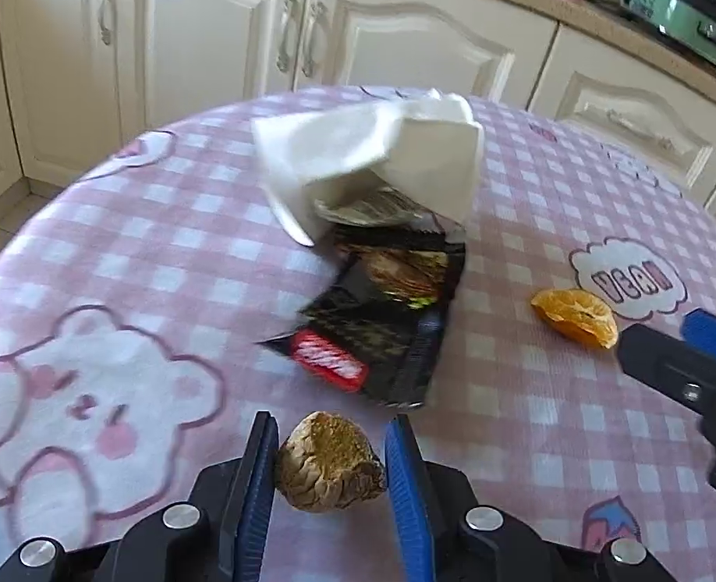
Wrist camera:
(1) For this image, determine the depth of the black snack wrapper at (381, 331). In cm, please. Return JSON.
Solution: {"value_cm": 15.9}
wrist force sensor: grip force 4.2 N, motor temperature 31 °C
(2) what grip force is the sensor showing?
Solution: the grip force reads 4.2 N.
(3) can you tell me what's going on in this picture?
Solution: a gripper is positioned around a lumpy tan-brown object on a pink and white checked tablecloth, with some litter and a bit of orange peel nearby and cream cabinets behind.
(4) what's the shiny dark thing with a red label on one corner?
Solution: a black snack wrapper
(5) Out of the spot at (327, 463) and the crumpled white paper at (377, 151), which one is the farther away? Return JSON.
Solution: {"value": "crumpled white paper"}
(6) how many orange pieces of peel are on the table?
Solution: there's just one.
